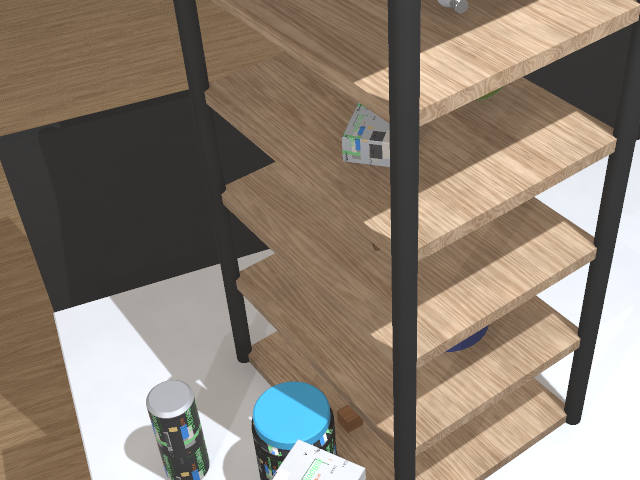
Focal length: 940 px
the can at column 178, row 430 distance from lens: 1031 mm
the can at column 178, row 430 to the jar at column 290, row 423 straight line: 137 mm
viewer distance to the spot at pixel column 472, row 382: 1001 mm
the cube at column 349, row 418/the spot at pixel column 548, row 178 farther from lens: the cube at column 349, row 418
the spot at pixel column 131, row 44 z-depth: 3285 mm
the cube at column 349, row 418 ↔ the spot at pixel column 548, row 178 distance: 426 mm
